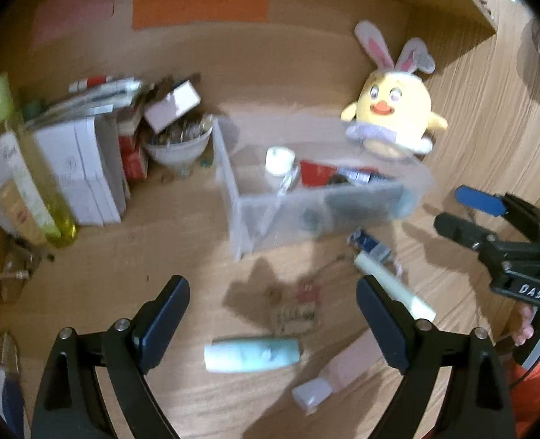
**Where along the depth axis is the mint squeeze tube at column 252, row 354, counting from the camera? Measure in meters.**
In this image, the depth of the mint squeeze tube at column 252, row 354 is roughly 0.15 meters.

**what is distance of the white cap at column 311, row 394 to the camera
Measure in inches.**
In camera coordinates, the white cap at column 311, row 394 has a depth of 5 inches.

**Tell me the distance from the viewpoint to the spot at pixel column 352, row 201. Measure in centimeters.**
Measured from the camera, the spot at pixel column 352, row 201 is 21 centimeters away.

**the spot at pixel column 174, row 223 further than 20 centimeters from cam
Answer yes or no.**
Yes

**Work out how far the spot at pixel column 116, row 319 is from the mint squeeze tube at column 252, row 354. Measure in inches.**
From the spot at pixel column 116, row 319 to the mint squeeze tube at column 252, row 354 it is 5 inches.

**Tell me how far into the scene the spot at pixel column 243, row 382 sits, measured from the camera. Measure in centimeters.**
The camera sees the spot at pixel column 243, row 382 at a depth of 14 centimeters.

